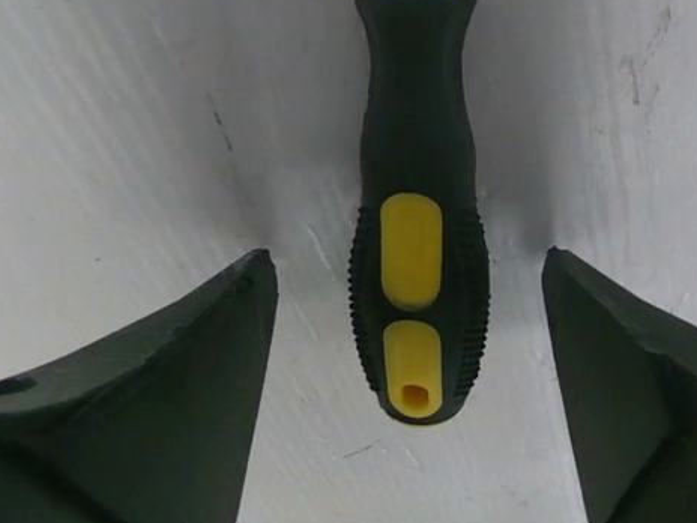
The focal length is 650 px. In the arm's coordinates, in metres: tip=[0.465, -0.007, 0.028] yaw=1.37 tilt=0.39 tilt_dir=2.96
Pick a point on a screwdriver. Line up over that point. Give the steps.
Screwdriver: at (416, 218)
Spot straight below the gripper: (411, 256)
Offset right in the image ≈ 0.001 m
Offset up in the image ≈ 0.023 m
Image right, in the arm's axes = (cos(yaw), sin(yaw)) = (cos(1.37), sin(1.37)) = (0.199, 0.980)
Image up, in the arm's axes = (-sin(yaw), cos(yaw)) = (-0.980, 0.199)
Move = offset right × image right + offset up × image up = 0.001 × (0.199, 0.980) + 0.023 × (-0.980, 0.199) = (-0.022, 0.006) m
New position = tip + move = (0.465, -0.007) + (-0.022, 0.006) = (0.443, -0.001) m
Length of the move = √((-0.022)² + 0.006²) = 0.023 m
Lined up already (within 0.02 m)? 0.023 ≥ 0.02, so no
